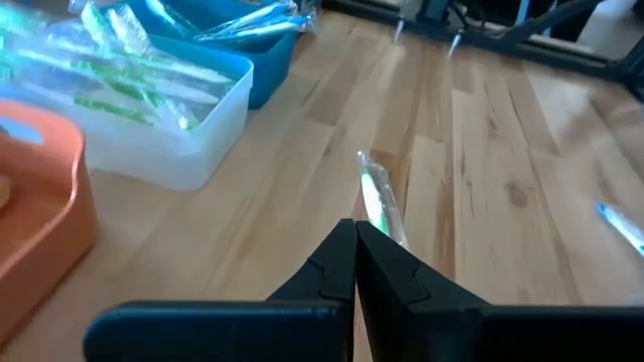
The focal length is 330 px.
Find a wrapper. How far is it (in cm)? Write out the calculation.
Pixel: (380, 206)
Endpoints: (366, 206), (394, 198)
Span in pixels = sqrt((394 - 366)^2 + (206 - 198)^2) = 29 px
Actual span ≈ 2.6 cm
Distance = focal length * actual span / span in pixels = 330 * 2.6 / 29 = 29.6 cm
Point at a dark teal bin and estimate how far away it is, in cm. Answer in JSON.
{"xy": [269, 53], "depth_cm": 32.5}
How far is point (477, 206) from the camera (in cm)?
31.2
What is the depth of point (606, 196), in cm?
35.4
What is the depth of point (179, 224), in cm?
24.8
